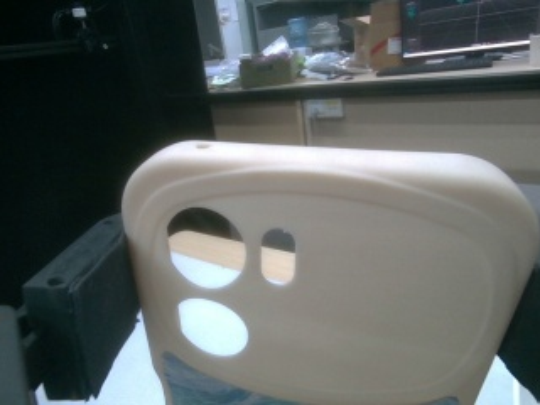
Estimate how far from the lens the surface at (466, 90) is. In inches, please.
Around 51.4in.
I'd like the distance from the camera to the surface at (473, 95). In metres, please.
Its depth is about 1.358m.
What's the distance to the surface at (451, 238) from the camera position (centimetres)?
The depth is 6.7cm.
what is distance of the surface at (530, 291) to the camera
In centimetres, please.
About 7.3cm.
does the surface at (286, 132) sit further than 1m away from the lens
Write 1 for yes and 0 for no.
1
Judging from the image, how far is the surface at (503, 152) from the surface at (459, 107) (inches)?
Around 9.3in, point to point.
